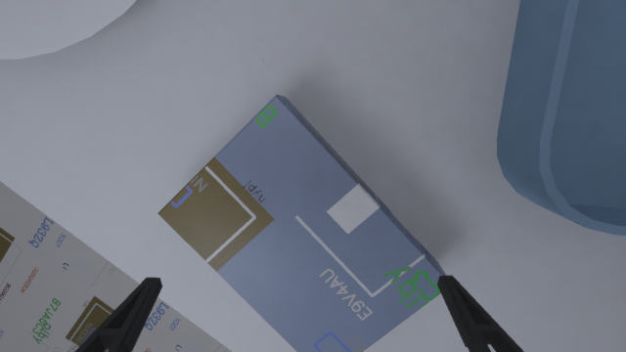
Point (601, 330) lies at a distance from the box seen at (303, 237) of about 16.9 centimetres.
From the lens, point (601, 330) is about 17.9 centimetres away.
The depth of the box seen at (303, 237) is 15.5 centimetres.
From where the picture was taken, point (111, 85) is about 17.5 centimetres away.
